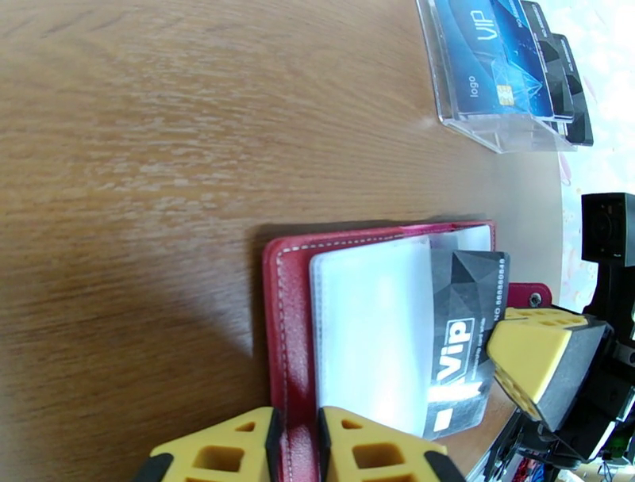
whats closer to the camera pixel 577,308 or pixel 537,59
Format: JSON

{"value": "pixel 537,59"}

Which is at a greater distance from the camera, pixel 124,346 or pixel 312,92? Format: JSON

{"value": "pixel 312,92"}

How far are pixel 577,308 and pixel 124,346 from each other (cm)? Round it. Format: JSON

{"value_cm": 73}

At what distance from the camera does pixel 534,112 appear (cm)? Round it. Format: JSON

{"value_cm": 12}

